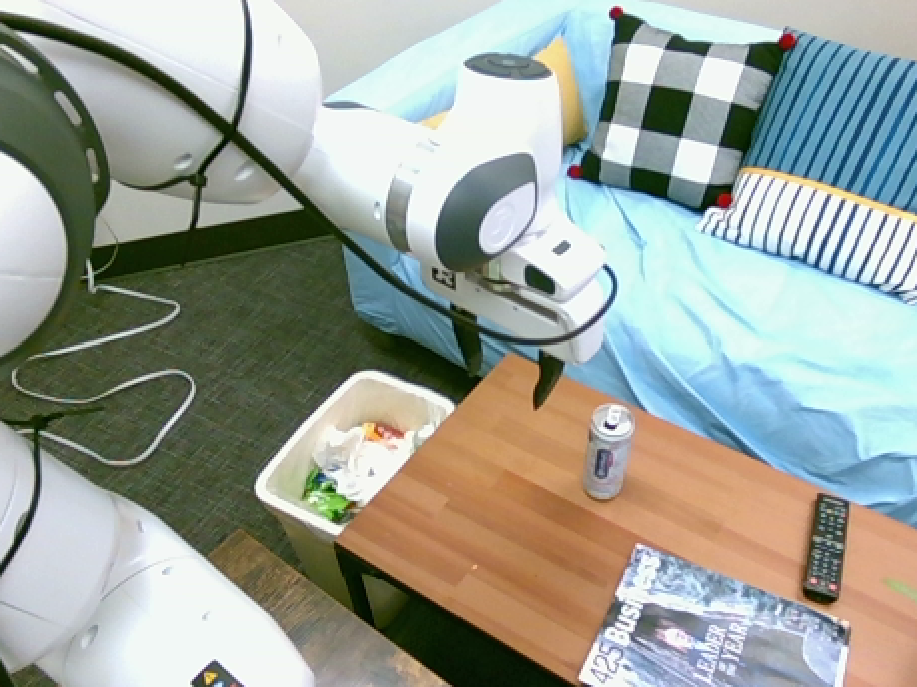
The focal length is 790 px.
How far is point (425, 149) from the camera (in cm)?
57.1
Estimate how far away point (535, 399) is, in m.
0.82
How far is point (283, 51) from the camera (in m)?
0.35
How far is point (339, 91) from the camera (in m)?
0.39
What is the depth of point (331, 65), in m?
0.38
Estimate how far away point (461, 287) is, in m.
0.77
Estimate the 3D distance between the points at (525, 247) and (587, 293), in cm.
6.9
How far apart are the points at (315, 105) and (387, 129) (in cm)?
23.1
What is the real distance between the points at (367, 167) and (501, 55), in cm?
14.1
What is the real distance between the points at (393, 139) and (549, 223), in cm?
15.8
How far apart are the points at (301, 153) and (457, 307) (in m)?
0.44
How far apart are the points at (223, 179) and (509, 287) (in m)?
0.39
